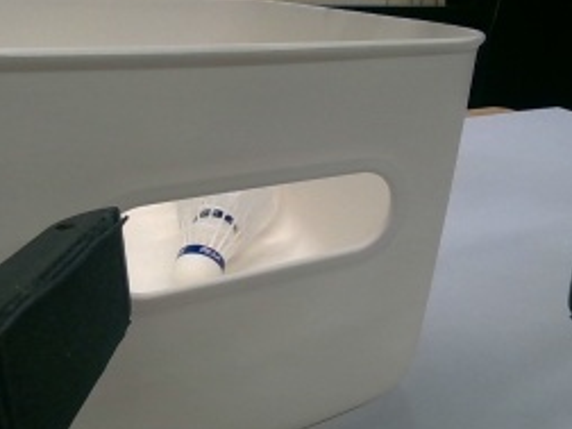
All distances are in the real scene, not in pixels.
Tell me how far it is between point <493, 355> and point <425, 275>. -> My estimate is 3.3 inches.
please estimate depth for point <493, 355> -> 9.4 inches from the camera.
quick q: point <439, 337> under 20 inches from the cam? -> Yes.
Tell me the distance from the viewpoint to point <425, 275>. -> About 7.3 inches.
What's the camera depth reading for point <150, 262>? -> Around 11.8 inches.
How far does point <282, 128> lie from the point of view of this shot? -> 5.0 inches.
